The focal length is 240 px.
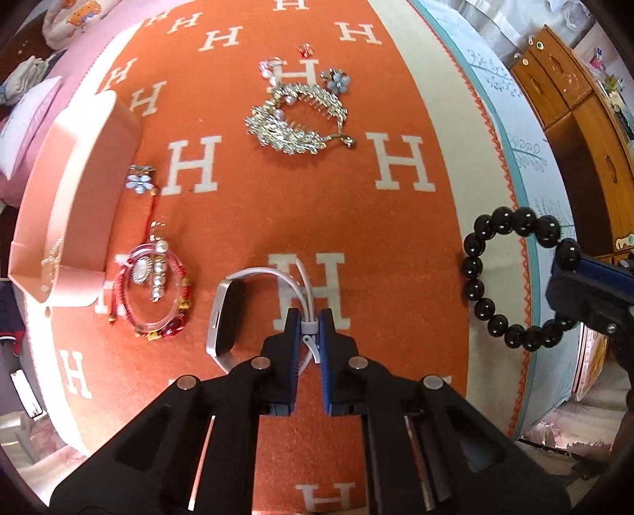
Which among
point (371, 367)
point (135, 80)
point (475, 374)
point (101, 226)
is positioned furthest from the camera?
point (135, 80)

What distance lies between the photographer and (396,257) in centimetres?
16.3

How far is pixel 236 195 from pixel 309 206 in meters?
0.051

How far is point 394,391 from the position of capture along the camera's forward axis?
6.0 centimetres

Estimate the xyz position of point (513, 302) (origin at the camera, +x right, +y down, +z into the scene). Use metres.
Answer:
(0.192, 0.049, 0.170)

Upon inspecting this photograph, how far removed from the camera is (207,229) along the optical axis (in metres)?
0.157

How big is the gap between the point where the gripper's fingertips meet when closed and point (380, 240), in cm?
7.1

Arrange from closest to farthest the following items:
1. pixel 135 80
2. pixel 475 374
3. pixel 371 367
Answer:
pixel 371 367
pixel 475 374
pixel 135 80

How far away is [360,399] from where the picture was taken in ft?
0.203

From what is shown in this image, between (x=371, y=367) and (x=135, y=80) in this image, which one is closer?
(x=371, y=367)

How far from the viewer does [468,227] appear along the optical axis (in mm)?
179

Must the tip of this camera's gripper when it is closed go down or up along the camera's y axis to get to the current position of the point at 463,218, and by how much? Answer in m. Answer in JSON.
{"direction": "up", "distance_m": 0.062}

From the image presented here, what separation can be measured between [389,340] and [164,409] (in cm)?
14.1

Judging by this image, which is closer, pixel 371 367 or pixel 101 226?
pixel 371 367

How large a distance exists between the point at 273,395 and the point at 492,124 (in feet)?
1.061

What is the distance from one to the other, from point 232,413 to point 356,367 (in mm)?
41

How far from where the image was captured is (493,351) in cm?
15.7

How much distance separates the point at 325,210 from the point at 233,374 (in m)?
0.123

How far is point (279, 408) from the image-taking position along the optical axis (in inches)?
2.42

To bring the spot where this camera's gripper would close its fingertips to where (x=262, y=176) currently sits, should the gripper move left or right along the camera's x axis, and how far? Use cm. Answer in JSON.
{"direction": "left", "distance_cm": 3.4}

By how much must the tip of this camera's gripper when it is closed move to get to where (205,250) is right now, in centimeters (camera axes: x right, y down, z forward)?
(-7.0, -3.5, 2.3)

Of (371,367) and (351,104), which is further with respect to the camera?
(351,104)

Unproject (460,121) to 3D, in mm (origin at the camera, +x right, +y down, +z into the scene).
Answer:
(158, -137, 197)

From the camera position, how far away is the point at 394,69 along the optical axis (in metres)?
0.201

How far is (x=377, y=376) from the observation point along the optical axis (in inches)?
2.63

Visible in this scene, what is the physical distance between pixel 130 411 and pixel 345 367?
192 mm

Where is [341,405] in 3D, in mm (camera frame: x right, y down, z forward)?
(9, 45, 61)
